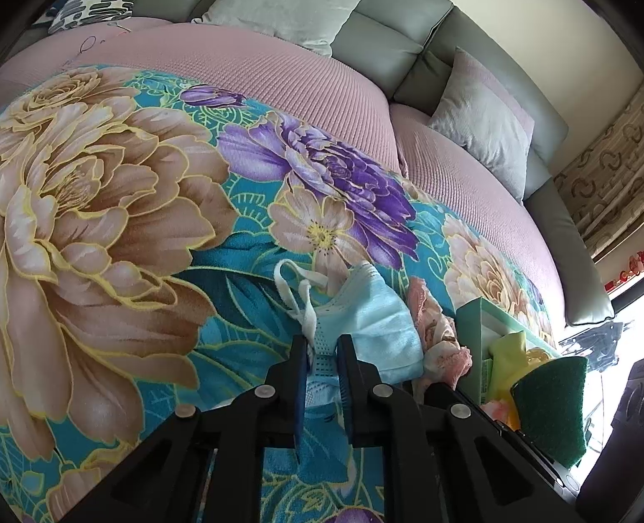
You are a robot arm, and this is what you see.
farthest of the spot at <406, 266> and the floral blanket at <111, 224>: spot at <406, 266>
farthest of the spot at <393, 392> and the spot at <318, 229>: spot at <318, 229>
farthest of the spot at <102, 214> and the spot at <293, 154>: spot at <293, 154>
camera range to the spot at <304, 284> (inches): 5.9
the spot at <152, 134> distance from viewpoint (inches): 6.2
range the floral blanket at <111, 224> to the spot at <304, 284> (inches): 4.9
